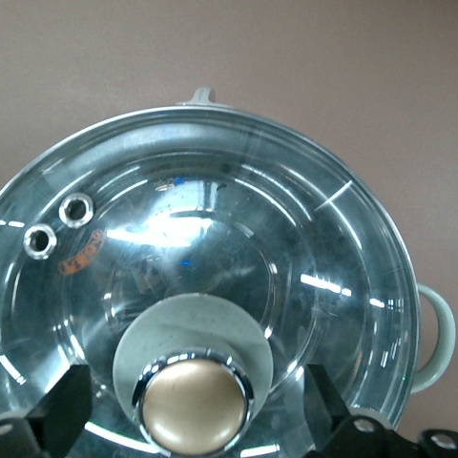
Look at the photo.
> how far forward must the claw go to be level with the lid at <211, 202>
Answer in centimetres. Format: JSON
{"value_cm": 3.6}
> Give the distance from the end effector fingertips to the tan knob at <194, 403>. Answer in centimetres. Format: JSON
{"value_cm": 3.4}
